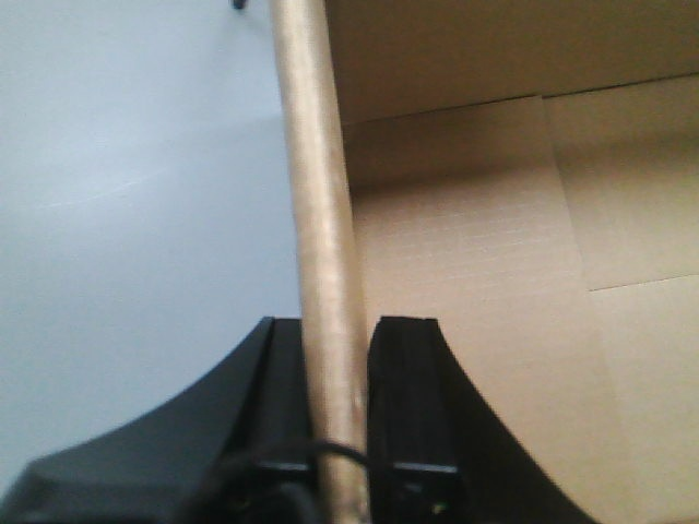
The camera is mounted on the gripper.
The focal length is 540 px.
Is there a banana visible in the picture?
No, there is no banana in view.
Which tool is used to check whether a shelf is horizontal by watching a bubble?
A spirit level
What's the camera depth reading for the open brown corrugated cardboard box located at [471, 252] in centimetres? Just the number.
31.7
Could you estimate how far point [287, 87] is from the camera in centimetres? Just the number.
11.3
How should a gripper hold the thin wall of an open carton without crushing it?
Pinch it gently between the fingers
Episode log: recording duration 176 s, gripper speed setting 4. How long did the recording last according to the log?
The recording lasted 176 s.
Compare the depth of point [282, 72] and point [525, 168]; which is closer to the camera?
point [282, 72]
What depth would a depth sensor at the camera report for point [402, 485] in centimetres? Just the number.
7.0
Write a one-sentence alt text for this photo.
A close view from a gripper with its dark fingers on either side of a brown cardboard edge, beside a pale grey surface.
